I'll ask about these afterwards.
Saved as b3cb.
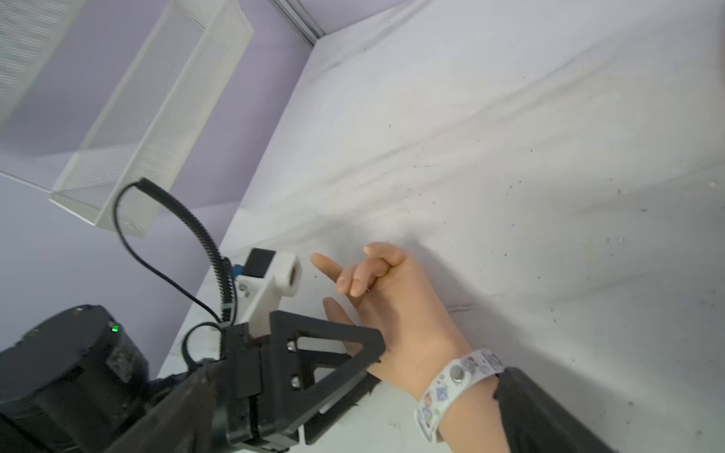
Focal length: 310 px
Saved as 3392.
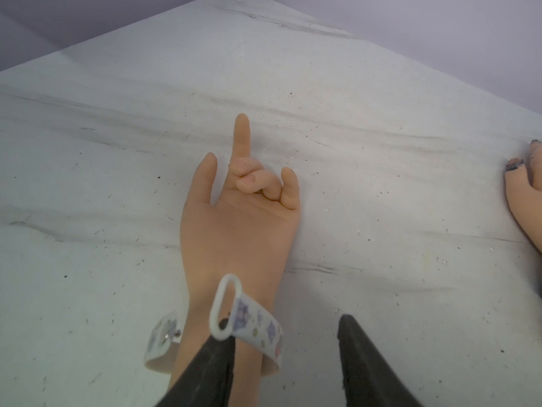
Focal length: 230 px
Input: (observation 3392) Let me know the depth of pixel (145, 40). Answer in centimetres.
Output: 36.2
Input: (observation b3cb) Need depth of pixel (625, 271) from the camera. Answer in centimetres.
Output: 19.8
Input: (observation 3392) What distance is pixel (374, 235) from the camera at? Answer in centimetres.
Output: 20.7
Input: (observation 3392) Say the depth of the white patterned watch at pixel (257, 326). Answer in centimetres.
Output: 9.4
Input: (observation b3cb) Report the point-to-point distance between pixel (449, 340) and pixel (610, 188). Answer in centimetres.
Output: 14.9
